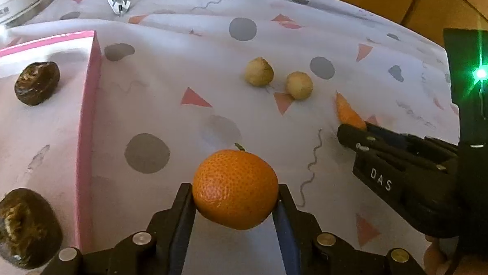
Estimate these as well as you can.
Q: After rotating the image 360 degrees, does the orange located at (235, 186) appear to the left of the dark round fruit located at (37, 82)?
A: No.
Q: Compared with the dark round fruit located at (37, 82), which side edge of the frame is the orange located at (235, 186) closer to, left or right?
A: Right.
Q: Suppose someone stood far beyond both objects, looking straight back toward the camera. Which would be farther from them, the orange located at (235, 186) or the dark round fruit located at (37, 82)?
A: The orange.
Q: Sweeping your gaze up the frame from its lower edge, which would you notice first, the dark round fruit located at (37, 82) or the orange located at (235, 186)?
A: The orange.
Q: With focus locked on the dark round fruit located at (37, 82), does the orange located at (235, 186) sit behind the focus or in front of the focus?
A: In front of the focus.
